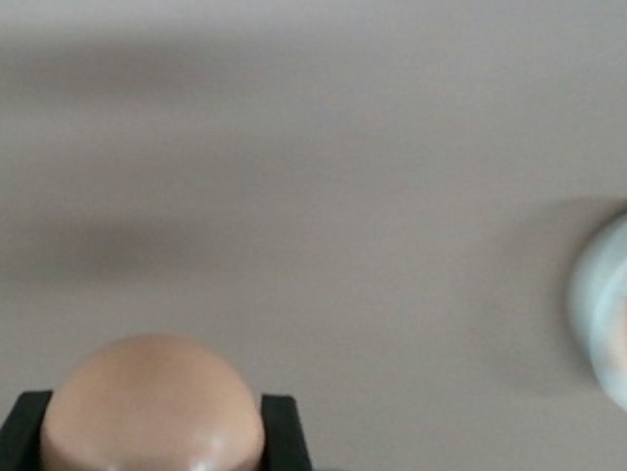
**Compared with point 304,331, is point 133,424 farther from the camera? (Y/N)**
N

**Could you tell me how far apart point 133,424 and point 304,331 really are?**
264 millimeters

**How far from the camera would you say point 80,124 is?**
338 millimeters

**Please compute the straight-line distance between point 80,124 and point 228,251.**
99 millimeters

